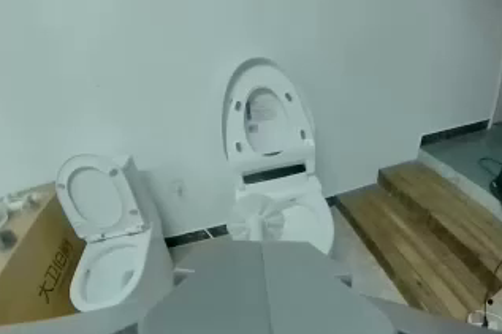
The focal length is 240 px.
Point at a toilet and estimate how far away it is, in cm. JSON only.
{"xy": [266, 116], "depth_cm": 110.9}
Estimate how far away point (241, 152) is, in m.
1.044
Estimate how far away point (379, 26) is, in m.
1.100
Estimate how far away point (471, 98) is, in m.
1.480
